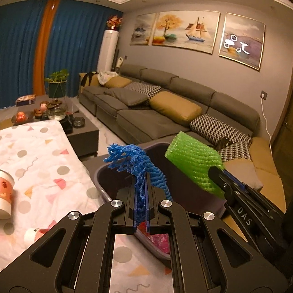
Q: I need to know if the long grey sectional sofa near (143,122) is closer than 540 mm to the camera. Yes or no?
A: No
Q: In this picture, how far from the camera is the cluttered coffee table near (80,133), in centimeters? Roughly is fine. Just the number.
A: 85
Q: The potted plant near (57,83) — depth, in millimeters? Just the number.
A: 893
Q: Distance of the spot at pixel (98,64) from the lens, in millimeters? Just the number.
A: 2571
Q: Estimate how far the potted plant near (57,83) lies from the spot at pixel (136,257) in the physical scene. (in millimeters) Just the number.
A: 1254
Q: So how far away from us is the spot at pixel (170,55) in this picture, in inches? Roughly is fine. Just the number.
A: 72
